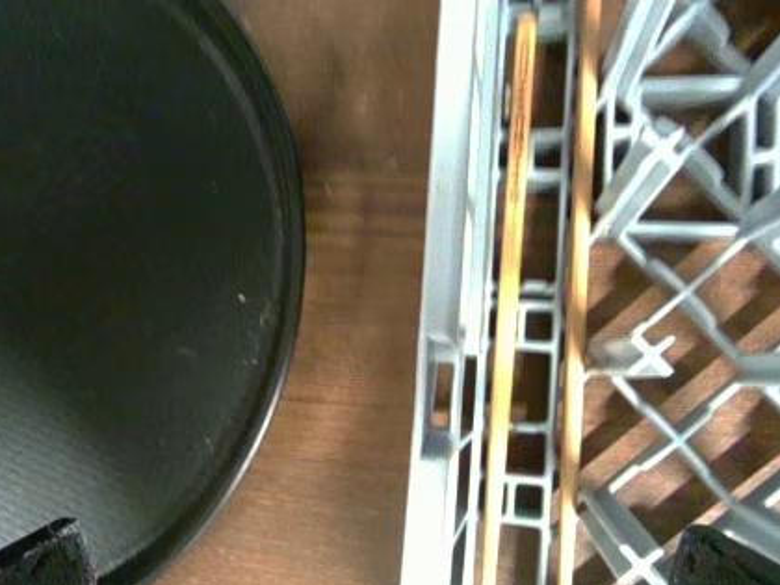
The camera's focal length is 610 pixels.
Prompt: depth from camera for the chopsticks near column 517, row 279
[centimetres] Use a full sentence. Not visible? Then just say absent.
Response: Along the camera's viewing axis, the chopsticks near column 517, row 279 is 23.1 cm out.

